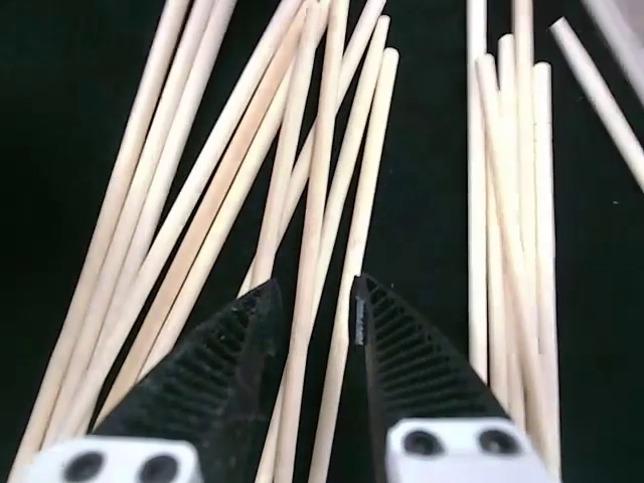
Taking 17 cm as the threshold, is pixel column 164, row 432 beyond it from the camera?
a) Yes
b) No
b
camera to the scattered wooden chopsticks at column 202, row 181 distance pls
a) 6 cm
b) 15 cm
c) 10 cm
b
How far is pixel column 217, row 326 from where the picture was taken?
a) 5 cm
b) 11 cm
b
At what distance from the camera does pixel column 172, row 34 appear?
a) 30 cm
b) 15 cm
b
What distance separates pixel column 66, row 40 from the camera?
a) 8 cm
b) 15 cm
b
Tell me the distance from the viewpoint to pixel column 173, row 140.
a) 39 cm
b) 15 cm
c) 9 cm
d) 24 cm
b
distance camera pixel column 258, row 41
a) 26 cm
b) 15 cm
b
